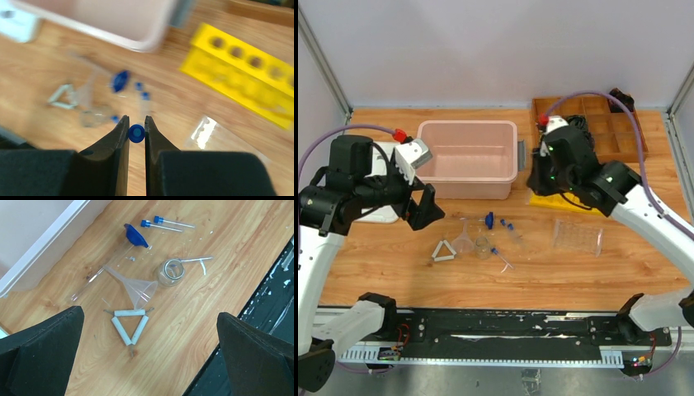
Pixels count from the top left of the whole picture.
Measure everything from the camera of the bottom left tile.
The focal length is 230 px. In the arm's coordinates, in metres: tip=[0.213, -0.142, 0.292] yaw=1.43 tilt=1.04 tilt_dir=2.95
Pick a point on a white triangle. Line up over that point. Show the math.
White triangle: pixel (130, 324)
Spot straight below the gripper: (138, 320)
Offset right in the image ≈ -0.015 m
Offset up in the image ≈ -0.008 m
Image right, in the arm's axes = (cos(yaw), sin(yaw)) = (cos(1.43), sin(1.43)) = (0.140, 0.990)
Image up, in the arm's axes = (-sin(yaw), cos(yaw)) = (-0.990, 0.140)
Move = offset right · image right + offset up · image up = -0.015 · (0.140, 0.990) + (-0.008) · (-0.990, 0.140) = (0.006, -0.016) m
Goal = tip + move = (0.213, -0.142) + (0.006, -0.016) = (0.219, -0.158) m
Length of the move = √(0.006² + (-0.016)²) = 0.017 m
Lined up already (within 0.02 m)? 0.017 < 0.02, so yes
